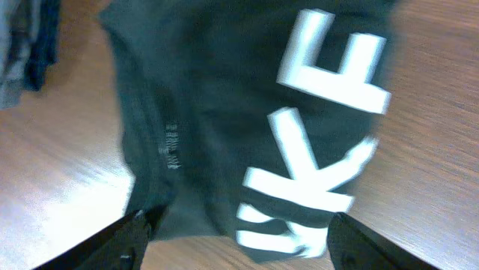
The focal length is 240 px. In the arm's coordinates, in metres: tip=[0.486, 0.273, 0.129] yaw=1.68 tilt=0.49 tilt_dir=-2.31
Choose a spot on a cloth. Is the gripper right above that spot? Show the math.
Cloth: at (250, 143)
Where the gripper would land: (274, 179)
Error right in the picture ≈ -0.015 m
Error up in the picture ≈ 0.024 m
Picture right, in the arm's axes = (cos(yaw), sin(yaw)) = (cos(1.68), sin(1.68)) = (-0.109, 0.994)
Picture up, in the arm's axes = (-sin(yaw), cos(yaw)) = (-0.994, -0.109)
Move = error right · picture right + error up · picture up = -0.015 · (-0.109, 0.994) + 0.024 · (-0.994, -0.109) = (-0.022, -0.018) m
Target = tip + move = (0.486, 0.273) + (-0.022, -0.018) = (0.464, 0.255) m
Length of the move = √((-0.022)² + (-0.018)²) = 0.028 m
Lined up (within 0.02 m)? 0.028 ≥ 0.02, so no
